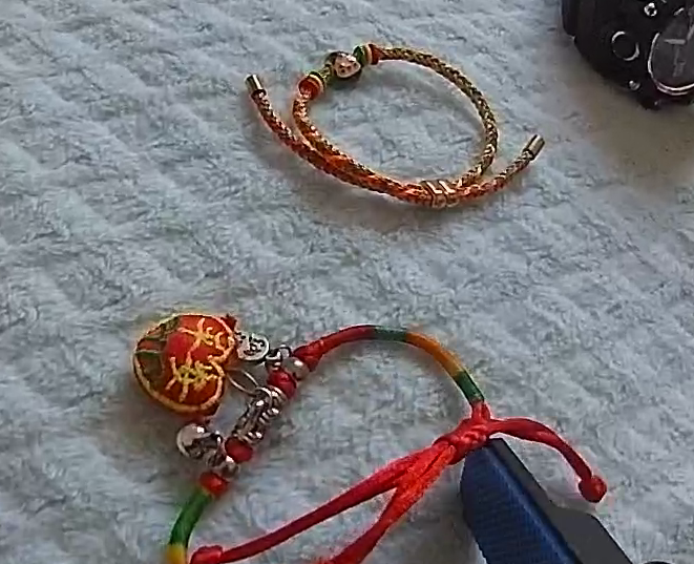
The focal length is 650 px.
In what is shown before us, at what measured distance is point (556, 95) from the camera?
0.617 ft

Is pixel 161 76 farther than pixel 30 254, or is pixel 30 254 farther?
pixel 161 76

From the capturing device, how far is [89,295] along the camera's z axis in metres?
0.123

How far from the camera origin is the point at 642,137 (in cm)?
18.9

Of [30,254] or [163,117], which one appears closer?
[30,254]

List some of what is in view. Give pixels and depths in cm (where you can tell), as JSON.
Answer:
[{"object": "braided orange bracelet", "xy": [390, 132]}, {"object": "red cord bracelet", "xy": [311, 474]}, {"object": "black watch", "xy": [652, 22], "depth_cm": 17.7}]

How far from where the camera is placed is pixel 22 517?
100 mm

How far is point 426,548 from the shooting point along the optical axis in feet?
0.376

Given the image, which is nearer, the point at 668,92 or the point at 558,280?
the point at 558,280

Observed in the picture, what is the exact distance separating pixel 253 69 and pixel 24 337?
0.301 ft

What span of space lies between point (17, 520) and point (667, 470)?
139 millimetres

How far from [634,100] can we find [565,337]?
102 millimetres

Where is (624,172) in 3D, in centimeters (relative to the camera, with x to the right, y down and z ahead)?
(8.4, -3.1, 17.8)

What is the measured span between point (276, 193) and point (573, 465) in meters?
0.089

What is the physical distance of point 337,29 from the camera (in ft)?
0.586

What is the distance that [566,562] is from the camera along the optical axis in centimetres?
8.3

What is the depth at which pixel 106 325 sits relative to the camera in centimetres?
12.1

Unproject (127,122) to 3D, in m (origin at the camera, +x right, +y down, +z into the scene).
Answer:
(-0.052, -0.039, 0.146)
